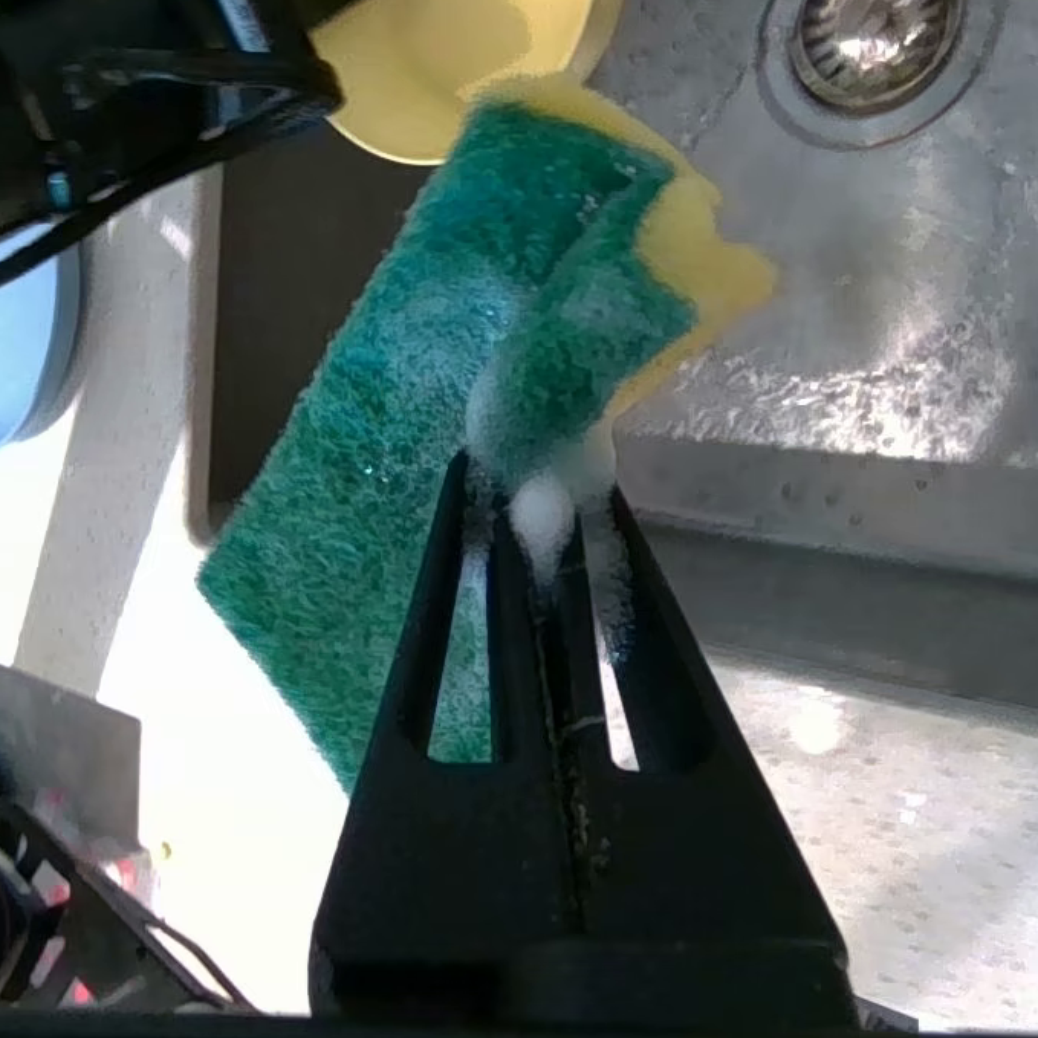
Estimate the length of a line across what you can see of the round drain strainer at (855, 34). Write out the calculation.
Physical size ≈ 7.4 cm
Opposite edges: (795, 34), (957, 34)
Size in pixels = 957 - 795 = 162 px
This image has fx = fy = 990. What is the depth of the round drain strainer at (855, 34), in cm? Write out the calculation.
Distance = focal length × physical size / size in pixels = 990 × 7.4 / 162 = 45.2 cm
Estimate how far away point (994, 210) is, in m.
0.444
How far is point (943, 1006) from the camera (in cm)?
30.1
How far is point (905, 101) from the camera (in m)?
0.462
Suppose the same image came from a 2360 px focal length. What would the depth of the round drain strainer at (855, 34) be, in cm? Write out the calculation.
Distance = focal length × physical size / size in pixels = 2360 × 7.4 / 162 = 107.8 cm
